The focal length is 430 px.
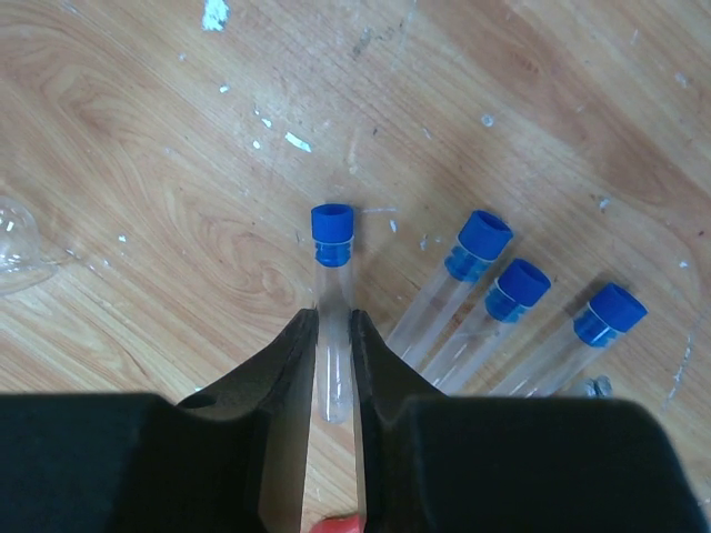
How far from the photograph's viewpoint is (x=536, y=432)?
0.032m

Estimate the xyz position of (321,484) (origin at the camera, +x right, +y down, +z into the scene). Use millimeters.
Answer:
(-14, 99, 192)

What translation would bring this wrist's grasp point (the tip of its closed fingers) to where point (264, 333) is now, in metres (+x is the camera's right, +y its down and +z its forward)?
(-0.026, 0.007, 0.013)

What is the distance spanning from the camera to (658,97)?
0.105 m

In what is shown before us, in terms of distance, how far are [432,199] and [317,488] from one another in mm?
143

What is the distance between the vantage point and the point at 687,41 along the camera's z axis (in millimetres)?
100

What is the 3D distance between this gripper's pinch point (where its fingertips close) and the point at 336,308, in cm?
0.5

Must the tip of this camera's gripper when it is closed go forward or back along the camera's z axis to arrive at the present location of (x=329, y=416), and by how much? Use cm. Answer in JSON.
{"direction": "forward", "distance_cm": 2.3}

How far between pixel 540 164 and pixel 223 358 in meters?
0.133

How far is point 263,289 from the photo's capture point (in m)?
0.154

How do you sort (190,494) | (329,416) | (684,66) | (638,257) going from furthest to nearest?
(329,416) > (638,257) > (684,66) > (190,494)

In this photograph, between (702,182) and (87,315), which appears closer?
(702,182)

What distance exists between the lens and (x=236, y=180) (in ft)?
0.453

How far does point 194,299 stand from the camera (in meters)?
0.162

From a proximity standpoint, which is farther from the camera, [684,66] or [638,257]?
[638,257]

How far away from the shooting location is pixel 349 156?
0.127m

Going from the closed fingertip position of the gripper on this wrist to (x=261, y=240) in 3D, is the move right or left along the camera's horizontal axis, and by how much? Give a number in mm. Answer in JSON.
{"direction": "left", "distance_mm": 24}

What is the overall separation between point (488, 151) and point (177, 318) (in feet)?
0.420

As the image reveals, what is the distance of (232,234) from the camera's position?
147mm

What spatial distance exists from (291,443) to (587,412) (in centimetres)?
5.8

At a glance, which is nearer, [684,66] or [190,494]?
[190,494]

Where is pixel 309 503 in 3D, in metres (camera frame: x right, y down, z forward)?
(-0.020, 0.111, 0.199)

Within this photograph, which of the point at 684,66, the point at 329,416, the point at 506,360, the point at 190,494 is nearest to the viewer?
the point at 190,494

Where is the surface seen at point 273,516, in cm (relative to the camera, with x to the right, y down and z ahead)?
(-1.3, 4.2, 7.1)

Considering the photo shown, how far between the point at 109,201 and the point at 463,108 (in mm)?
123

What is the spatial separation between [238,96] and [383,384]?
9.3cm

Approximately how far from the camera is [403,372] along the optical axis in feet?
0.295
